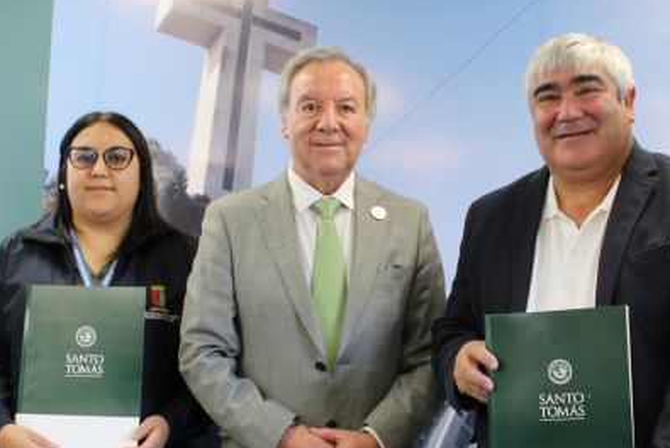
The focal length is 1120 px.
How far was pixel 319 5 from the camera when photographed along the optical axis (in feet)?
14.0

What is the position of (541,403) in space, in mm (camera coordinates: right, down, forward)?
(424, 367, 2291)

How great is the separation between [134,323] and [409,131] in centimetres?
163

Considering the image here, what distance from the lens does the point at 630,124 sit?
8.26ft

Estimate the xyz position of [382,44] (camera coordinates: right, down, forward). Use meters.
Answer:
(0.18, -0.67, 4.16)

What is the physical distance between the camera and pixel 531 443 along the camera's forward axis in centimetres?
229

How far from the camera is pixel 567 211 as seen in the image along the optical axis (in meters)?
2.56

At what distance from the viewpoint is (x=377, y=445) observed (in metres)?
2.65

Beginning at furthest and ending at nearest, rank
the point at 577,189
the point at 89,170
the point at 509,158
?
the point at 509,158 → the point at 89,170 → the point at 577,189

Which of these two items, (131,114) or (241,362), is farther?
(131,114)

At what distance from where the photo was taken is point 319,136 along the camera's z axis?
282cm

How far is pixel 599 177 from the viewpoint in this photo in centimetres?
253

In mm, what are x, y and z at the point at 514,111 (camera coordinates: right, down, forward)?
(646, -405, 4019)

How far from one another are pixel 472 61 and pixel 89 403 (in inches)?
78.9

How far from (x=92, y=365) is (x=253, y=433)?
46 cm

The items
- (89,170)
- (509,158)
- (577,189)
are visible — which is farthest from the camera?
(509,158)

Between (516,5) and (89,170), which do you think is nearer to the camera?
(89,170)

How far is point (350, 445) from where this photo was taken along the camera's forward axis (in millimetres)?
2617

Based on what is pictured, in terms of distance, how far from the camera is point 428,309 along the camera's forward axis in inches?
114

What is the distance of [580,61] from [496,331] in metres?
0.63

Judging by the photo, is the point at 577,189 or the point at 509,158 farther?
the point at 509,158

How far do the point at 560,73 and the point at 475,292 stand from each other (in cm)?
54

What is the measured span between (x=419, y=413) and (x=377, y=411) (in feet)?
0.37
